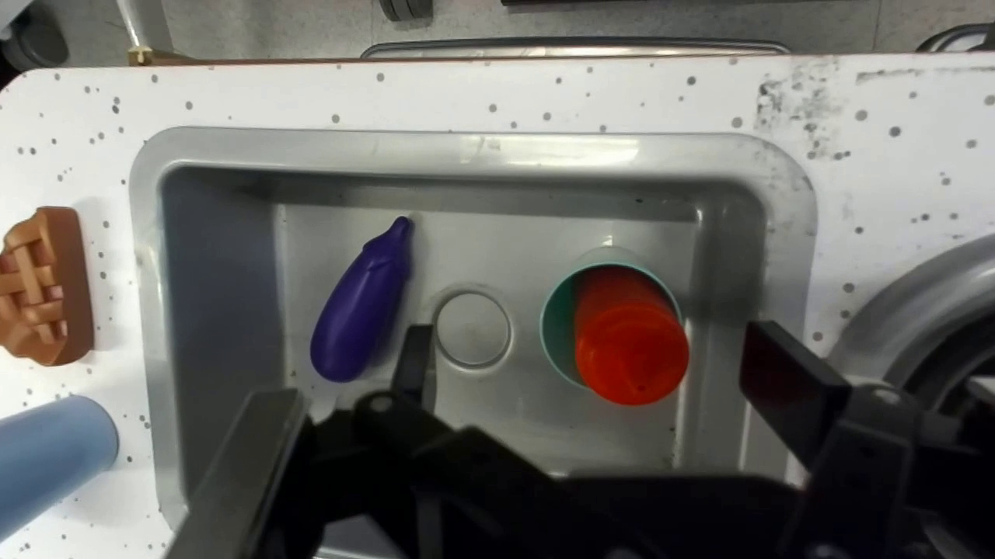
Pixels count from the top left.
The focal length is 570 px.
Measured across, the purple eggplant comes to 3 centimetres.
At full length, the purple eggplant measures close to 9 centimetres.
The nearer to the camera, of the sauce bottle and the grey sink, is the sauce bottle.
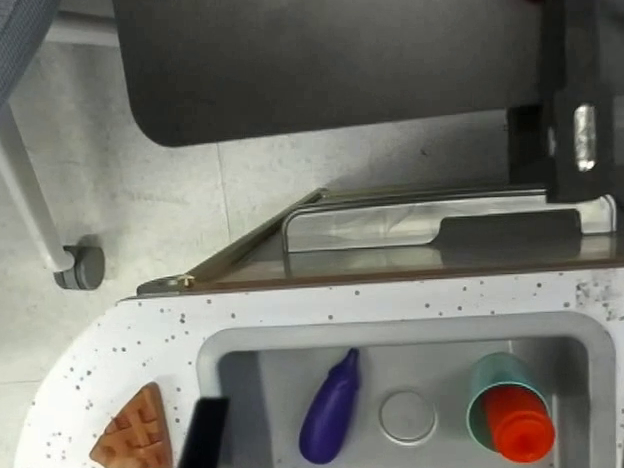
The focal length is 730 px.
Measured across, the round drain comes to 4 centimetres.
